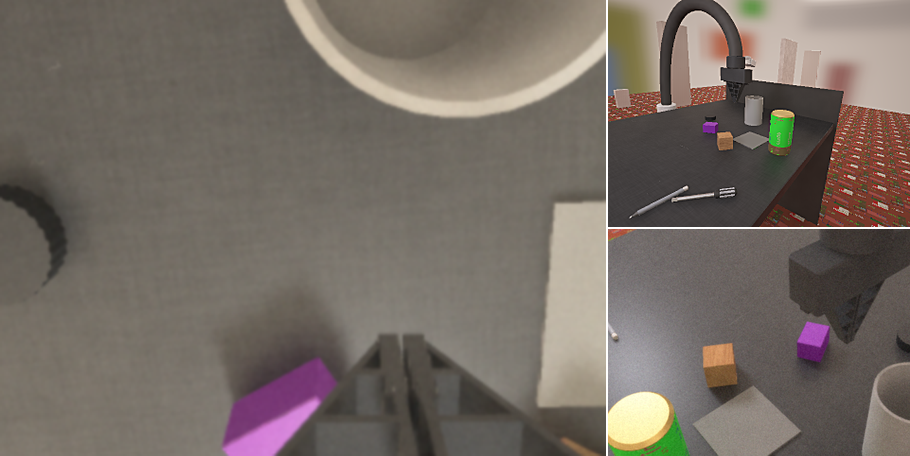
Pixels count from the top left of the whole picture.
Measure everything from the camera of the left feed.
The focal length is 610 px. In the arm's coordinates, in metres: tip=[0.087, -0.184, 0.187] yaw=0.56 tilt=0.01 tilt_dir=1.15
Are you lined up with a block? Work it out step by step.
Block: at (274, 416)
Spot straight below the gripper: (374, 220)
Error right in the image ≈ -0.040 m
Error up in the image ≈ -0.074 m
Image right, in the arm's axes = (cos(yaw), sin(yaw)) = (cos(0.56), sin(0.56)) = (0.847, 0.531)
Image up, in the arm's axes = (-sin(yaw), cos(yaw)) = (-0.531, 0.847)
Move = error right × image right + error up × image up = -0.040 × (0.847, 0.531) + (-0.074) × (-0.531, 0.847) = (0.005, -0.084) m
Target = tip + move = (0.087, -0.184) + (0.005, -0.084) = (0.092, -0.268) m
Distance to move = √(0.005² + (-0.084)²) = 0.084 m
Lined up (within 0.02 m)? 0.084 ≥ 0.02, so no
